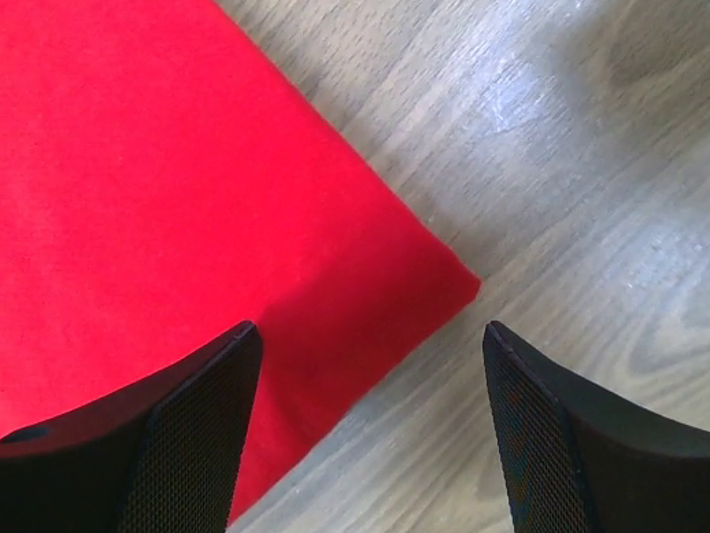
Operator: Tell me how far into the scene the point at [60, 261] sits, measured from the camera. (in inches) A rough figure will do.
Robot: Roughly 7 in.
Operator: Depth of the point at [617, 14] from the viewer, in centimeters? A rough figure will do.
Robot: Looks like 15 cm.
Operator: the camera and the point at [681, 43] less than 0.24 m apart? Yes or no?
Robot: yes
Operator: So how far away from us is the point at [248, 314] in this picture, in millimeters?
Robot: Approximately 173 mm.
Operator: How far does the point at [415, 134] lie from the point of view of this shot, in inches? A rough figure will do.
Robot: About 7 in from the camera.
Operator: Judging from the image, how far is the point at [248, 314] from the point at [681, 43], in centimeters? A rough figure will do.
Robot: Straight line: 15 cm.
